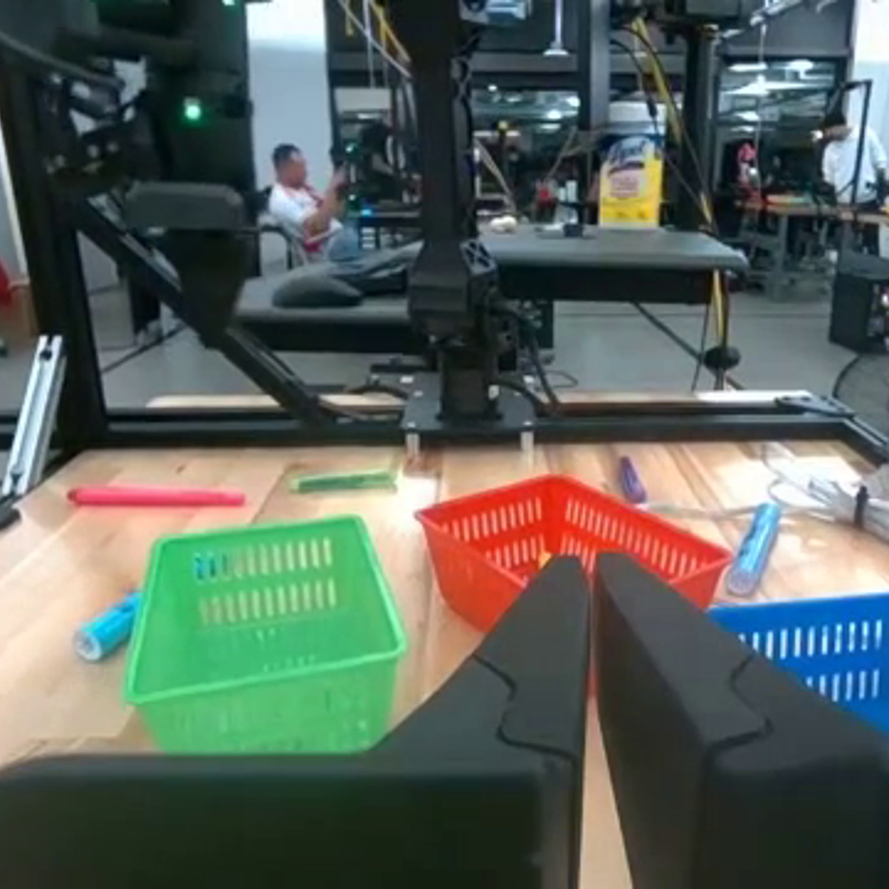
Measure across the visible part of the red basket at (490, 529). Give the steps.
Real size ≈ 14.7 cm
Edge pixels: (432, 562), (690, 535)
Size in the image = √((690 − 432)² + (562 − 535)²) = 259 px
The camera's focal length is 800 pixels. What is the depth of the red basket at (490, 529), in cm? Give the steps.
Distance from the camera = focal length × real size / size in the image = 800 × 14.7 / 259 = 45.4 cm
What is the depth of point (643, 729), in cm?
7.8
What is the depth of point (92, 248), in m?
0.701
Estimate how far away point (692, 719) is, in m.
0.065
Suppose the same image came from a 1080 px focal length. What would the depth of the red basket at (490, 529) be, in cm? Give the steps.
Distance from the camera = focal length × real size / size in the image = 1080 × 14.7 / 259 = 61.3 cm
